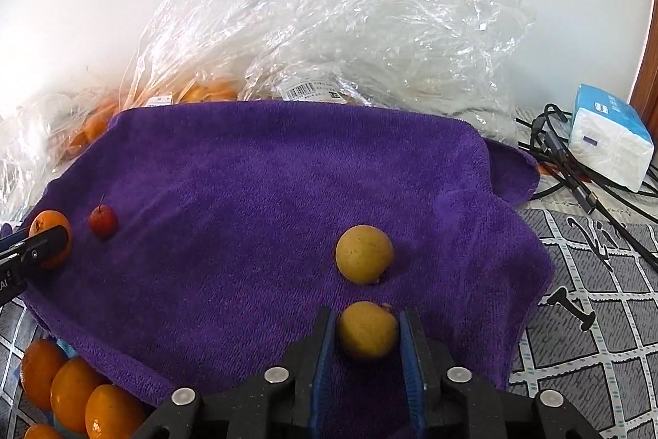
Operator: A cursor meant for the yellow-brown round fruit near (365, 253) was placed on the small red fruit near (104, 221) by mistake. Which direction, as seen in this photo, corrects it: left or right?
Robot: right
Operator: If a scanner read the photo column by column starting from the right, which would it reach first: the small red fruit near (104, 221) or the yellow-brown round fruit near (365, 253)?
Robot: the yellow-brown round fruit
